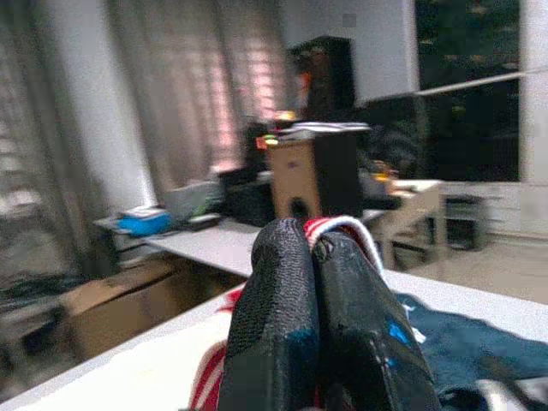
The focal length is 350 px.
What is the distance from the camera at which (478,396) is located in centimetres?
37.8

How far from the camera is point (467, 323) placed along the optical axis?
572mm

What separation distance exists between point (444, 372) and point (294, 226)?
45.1 cm

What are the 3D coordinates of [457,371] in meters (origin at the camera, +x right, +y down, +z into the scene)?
(0.229, 0.209, 0.440)

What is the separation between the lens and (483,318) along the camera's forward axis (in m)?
0.599

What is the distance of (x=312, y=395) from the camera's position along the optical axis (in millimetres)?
59

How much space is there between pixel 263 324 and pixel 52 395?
712 millimetres

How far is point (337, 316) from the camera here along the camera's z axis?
61mm

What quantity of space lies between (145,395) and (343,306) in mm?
571

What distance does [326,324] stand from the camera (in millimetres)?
62

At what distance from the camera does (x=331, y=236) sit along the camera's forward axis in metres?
0.085

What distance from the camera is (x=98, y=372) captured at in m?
0.619

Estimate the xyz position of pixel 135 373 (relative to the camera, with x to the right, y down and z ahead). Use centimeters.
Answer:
(-23.8, 28.2, 58.4)

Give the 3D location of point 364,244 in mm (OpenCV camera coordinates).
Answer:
(23, 10, 91)

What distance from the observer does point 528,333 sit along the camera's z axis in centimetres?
55.0
